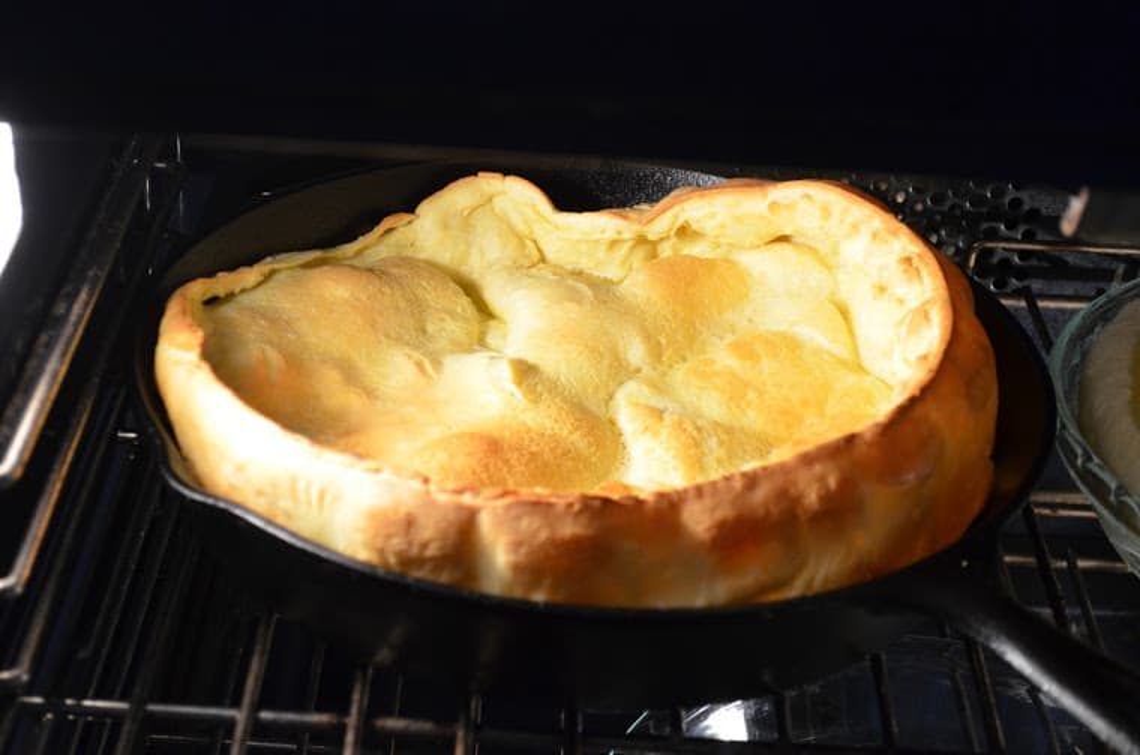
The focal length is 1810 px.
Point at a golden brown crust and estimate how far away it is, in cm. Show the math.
Position in the image: (618, 517)
Opposite edges: (192, 463), (996, 397)
Apparent size = √((996 - 192)² + (463 - 397)²) = 807 px
Actual size ≈ 25.5 cm
Distance = focal length × actual size / apparent size = 1810 × 25.5 / 807 = 57.2 cm
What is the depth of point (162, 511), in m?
0.687
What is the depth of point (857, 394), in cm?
64.6
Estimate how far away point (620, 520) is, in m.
0.547
